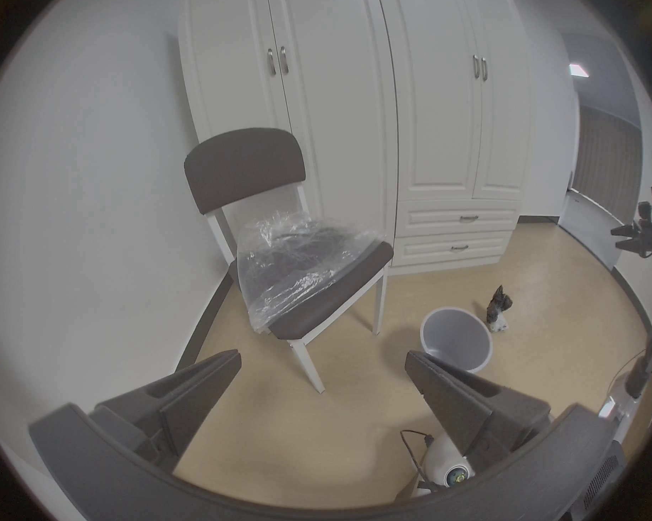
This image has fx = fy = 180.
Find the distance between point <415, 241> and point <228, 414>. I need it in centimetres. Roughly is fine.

112 centimetres

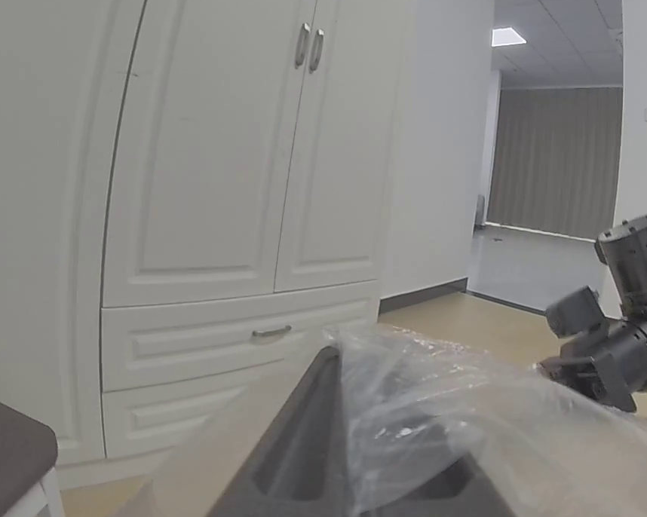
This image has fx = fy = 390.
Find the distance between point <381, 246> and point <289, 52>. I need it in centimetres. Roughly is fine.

64 centimetres

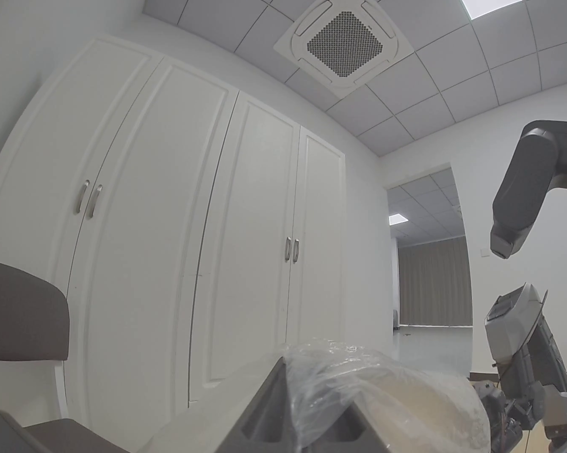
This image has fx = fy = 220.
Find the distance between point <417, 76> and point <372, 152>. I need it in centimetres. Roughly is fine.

136 centimetres

